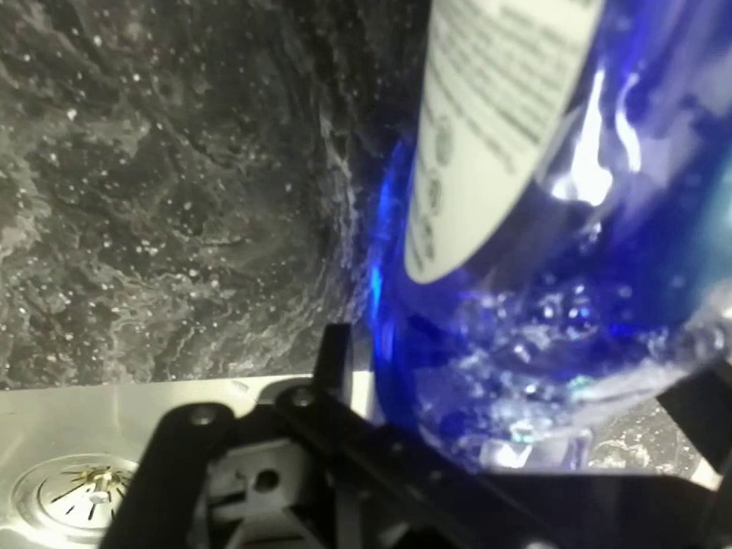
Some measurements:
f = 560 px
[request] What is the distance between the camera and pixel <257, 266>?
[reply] about 0.183 m
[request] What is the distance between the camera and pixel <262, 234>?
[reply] about 0.177 m
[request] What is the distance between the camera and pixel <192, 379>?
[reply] about 0.206 m
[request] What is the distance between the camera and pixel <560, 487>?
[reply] about 0.090 m
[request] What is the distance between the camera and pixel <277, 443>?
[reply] about 0.113 m
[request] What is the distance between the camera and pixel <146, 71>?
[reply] about 0.147 m
